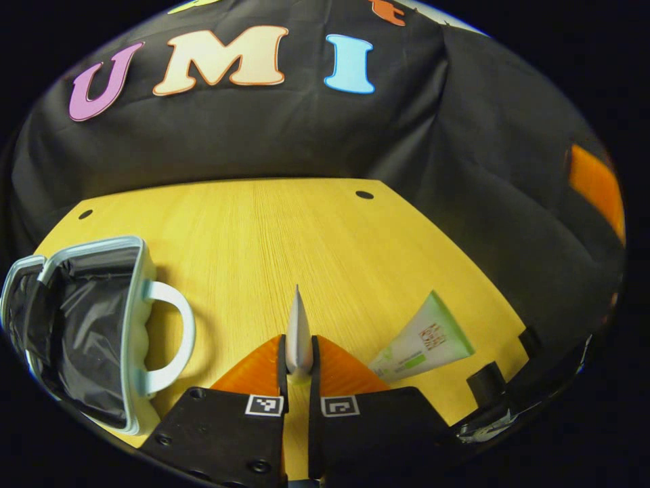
Okay, the slim pale tube located at (297,333) versus the wooden table located at (304,230): which one's closer to the camera?
Answer:
the slim pale tube
What's the range from the camera to the surface at (226,154)?
Answer:
0.509 metres
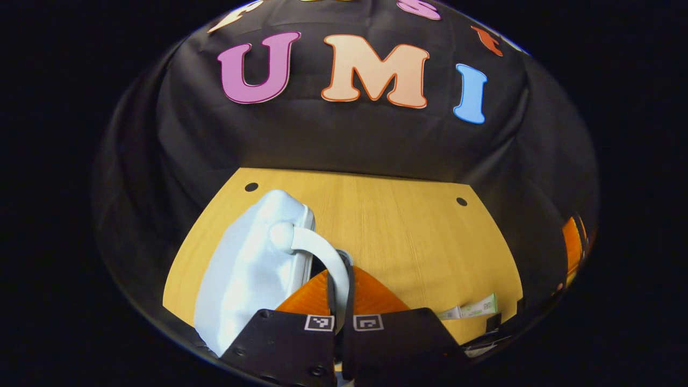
What's the range from the camera to the surface at (421,271)?
Answer:
0.371 metres
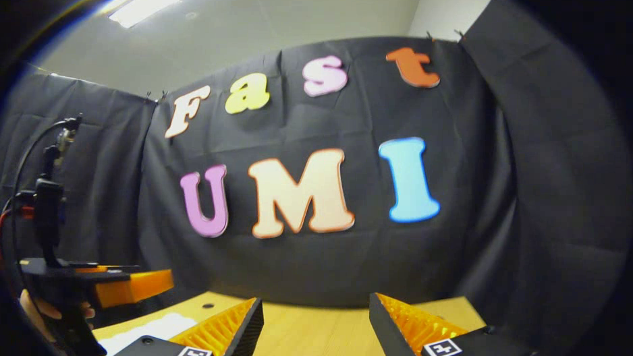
What's the range from the camera to the surface at (436,304)?
Answer:
0.541 metres
